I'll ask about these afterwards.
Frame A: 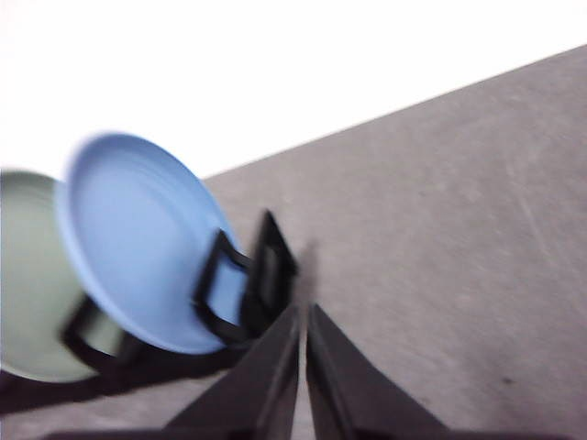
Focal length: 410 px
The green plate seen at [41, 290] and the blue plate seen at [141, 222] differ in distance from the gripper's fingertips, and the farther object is the green plate.
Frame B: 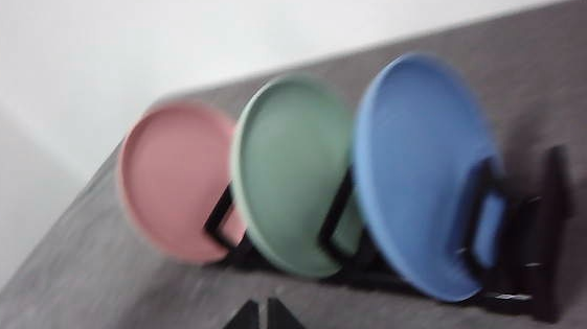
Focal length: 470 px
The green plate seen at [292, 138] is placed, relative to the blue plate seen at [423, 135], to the left in this shot.
